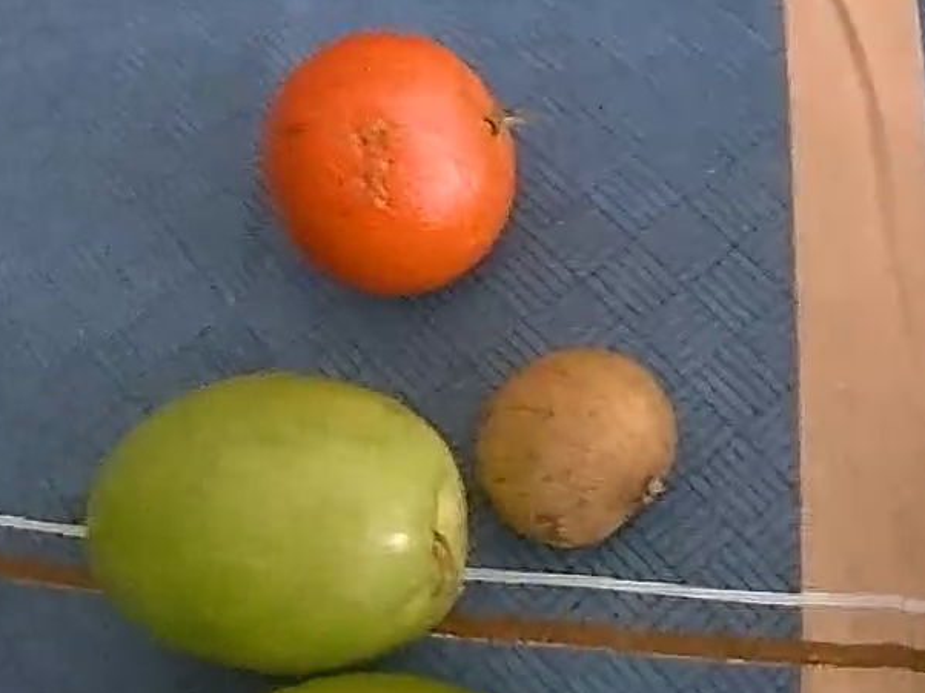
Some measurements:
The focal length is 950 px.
Query: The small brown nut-like fruit located at (580, 431): how wide?
Options: 4.0 cm | 2.6 cm | 6.2 cm
Result: 2.6 cm
Query: Give me the range from the camera to the small brown nut-like fruit located at (580, 431).
Options: 11.4 cm | 5.8 cm
Result: 11.4 cm
